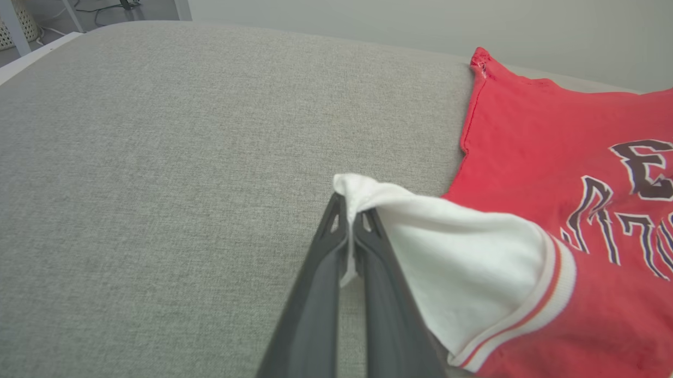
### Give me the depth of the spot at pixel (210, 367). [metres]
0.126 metres.

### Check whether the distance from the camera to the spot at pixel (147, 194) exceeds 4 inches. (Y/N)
Y.

